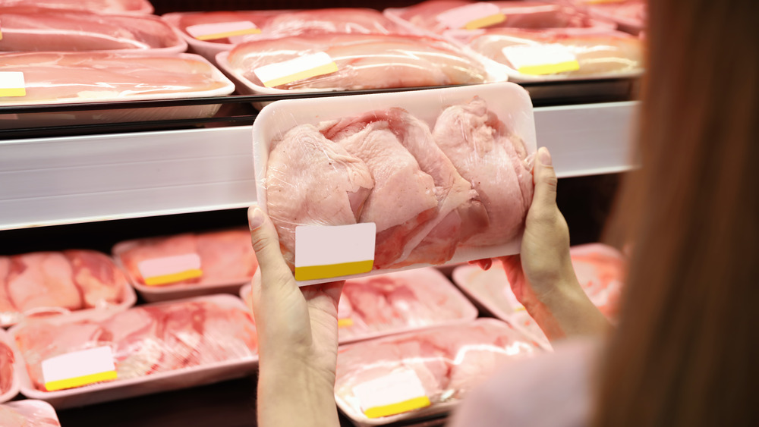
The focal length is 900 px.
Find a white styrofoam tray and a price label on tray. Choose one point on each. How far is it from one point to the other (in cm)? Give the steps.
White styrofoam tray: pixel (419, 108), depth ~ 78.0 cm
Price label on tray: pixel (296, 69), depth ~ 82.8 cm
Difference across the image ~ 11.9 cm
Depth difference = 82.8 - 78.0 = 4.8 cm
Distance = sqrt(difference across the image**2 + depth difference**2) = sqrt(11.9**2 + 4.8**2) = 12.8 cm
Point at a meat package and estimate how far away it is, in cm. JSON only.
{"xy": [399, 174], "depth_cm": 73.7}
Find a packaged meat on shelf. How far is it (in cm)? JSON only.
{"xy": [351, 63], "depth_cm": 84.1}
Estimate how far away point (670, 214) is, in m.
0.457
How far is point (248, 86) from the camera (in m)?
0.819
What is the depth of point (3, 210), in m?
0.712
